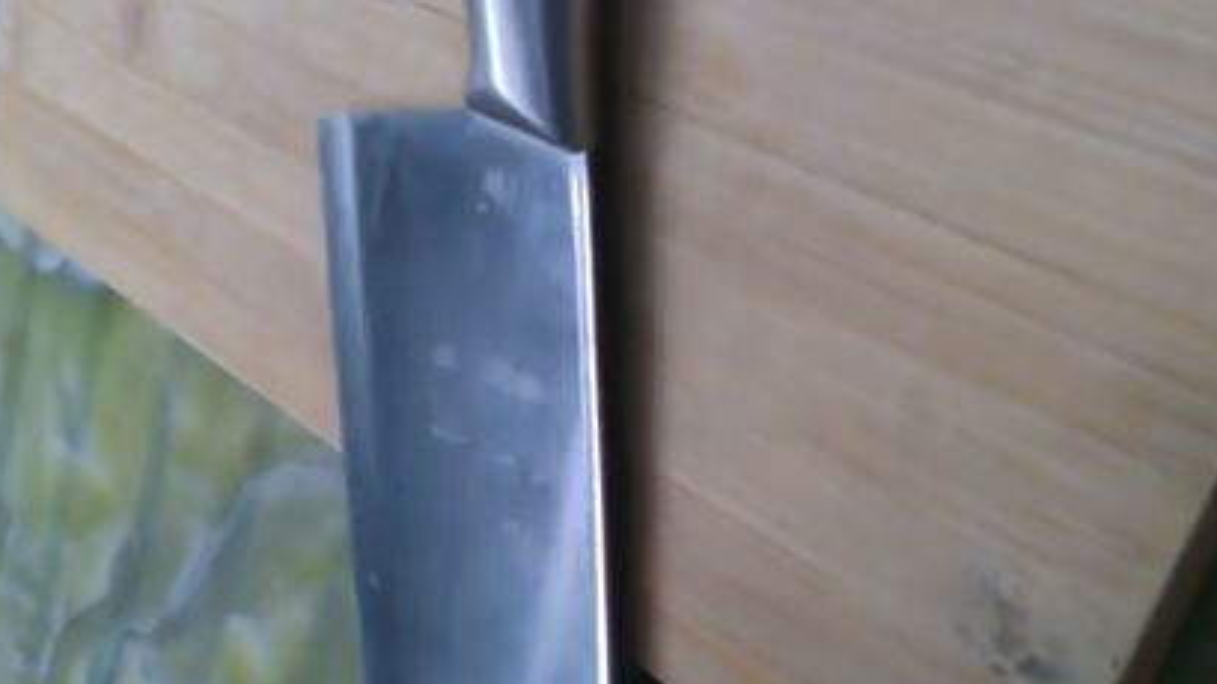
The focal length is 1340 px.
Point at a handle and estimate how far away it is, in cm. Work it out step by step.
Location: (522, 52)
Opposite edges: (471, 38), (590, 38)
Apparent span = 590 - 471 = 119 px
Actual span ~ 1.9 cm
Depth = focal length * actual span / apparent span = 1340 * 1.9 / 119 = 21.4 cm
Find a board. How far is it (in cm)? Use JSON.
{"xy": [1016, 153], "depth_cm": 19.1}
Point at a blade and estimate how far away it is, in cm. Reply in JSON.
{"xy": [456, 194], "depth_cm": 22.6}
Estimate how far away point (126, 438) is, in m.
0.389
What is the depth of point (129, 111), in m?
0.332
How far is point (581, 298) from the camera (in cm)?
22.2
